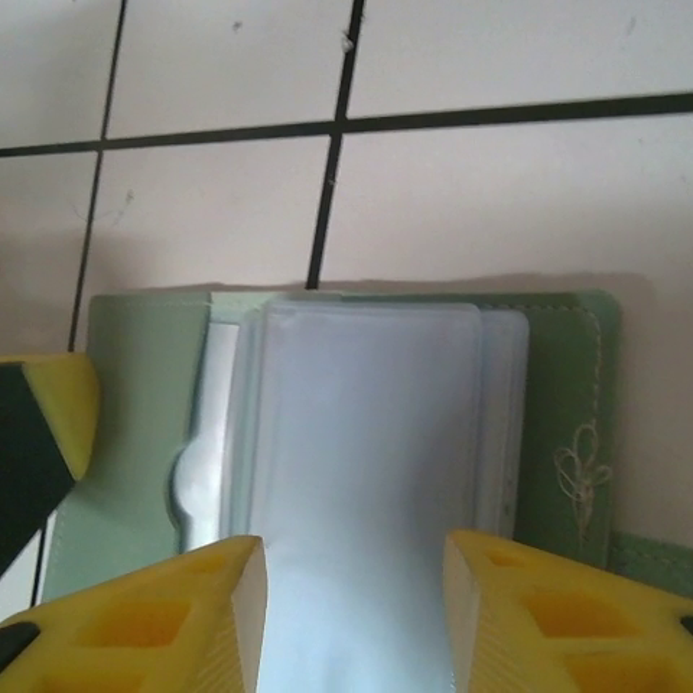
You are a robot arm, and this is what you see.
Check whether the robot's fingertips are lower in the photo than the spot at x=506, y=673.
no

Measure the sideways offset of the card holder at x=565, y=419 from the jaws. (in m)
right 0.039 m

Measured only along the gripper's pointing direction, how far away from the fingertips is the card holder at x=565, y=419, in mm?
about 20 mm

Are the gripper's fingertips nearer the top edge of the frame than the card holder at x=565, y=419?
no

